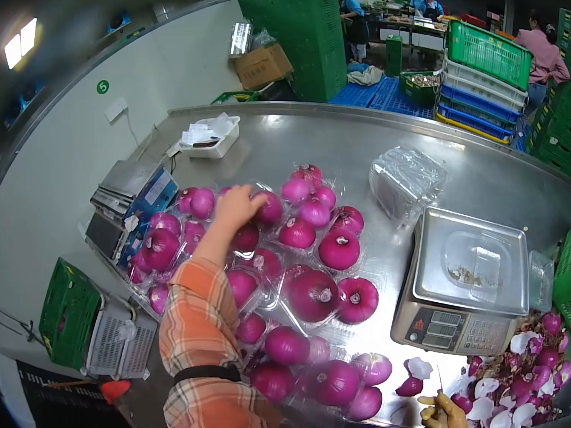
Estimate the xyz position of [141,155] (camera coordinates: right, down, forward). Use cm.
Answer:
(-98.2, -39.5, 131.0)

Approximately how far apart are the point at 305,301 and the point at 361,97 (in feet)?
8.008

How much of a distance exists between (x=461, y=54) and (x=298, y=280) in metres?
1.452

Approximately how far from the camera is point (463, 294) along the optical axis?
37.5 centimetres

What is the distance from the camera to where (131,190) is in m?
0.802

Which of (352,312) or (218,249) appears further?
(352,312)

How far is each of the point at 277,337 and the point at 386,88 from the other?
2.774 meters

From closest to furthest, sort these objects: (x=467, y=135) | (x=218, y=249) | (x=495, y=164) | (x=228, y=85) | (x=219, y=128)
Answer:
(x=218, y=249) < (x=495, y=164) < (x=467, y=135) < (x=219, y=128) < (x=228, y=85)

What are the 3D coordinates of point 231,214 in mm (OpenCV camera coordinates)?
(-99, 1, 418)

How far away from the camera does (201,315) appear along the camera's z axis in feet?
0.868

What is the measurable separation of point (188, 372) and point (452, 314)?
0.523 meters

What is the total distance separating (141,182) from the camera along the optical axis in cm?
81.5

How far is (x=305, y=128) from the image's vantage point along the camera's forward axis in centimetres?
101.1

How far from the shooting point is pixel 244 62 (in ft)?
6.012

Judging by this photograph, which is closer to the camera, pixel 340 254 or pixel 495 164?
pixel 340 254

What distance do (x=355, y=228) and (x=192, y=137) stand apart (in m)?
0.931

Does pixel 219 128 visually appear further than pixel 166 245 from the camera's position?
Yes

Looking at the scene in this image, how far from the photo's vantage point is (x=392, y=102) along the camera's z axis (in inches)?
81.11

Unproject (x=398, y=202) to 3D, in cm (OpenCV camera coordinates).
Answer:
(30.1, -3.1, 56.6)

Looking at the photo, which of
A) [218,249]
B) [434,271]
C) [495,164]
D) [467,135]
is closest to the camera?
[218,249]

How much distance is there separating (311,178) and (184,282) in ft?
1.666

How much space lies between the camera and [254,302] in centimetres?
44.2

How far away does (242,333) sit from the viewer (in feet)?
1.405
